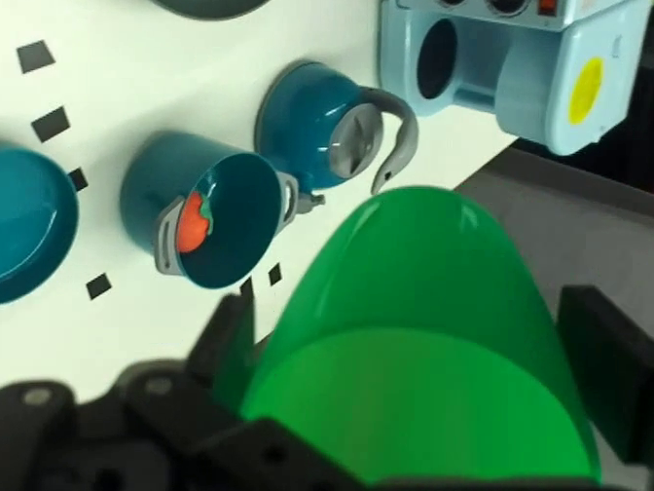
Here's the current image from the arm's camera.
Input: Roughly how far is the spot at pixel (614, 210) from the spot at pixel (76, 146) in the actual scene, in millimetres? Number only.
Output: 1348
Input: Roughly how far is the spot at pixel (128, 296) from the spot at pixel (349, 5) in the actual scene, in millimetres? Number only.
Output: 356
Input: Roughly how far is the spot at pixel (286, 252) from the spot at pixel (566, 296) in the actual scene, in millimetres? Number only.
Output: 597
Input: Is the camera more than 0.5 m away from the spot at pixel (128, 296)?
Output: Yes
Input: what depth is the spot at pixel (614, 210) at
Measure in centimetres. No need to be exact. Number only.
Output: 160
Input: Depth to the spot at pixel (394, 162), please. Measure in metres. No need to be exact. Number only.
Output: 0.72
